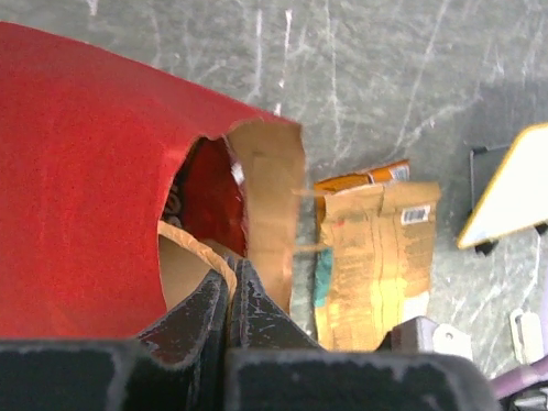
[request] How distant is the point at (478, 74) from the paper bag at pixel (58, 168)? [mm]
[reply] 701 millimetres or so.
[request] Between the point at (517, 28) and the paper bag at pixel (58, 168), which is at greater depth?
[reply] The point at (517, 28) is deeper.
[request] Under 500 millimetres from the camera, the point at (416, 156)? Reply YES or NO.
[reply] NO
[request] Say which is nearer to the lens: the point at (360, 48) or the point at (478, 74).
[reply] The point at (360, 48) is closer to the camera.
[request] How much extra depth does the point at (546, 18) have over the point at (313, 112)? [mm]
[reply] The point at (546, 18) is 194 millimetres farther back.
[request] Determine the distance from the point at (517, 28) to the point at (546, 18). [mm]
[reply] About 76 millimetres, straight-line.
[request] Compute the depth of the point at (348, 28) in camera coordinates. [mm]
[reply] About 580 millimetres.
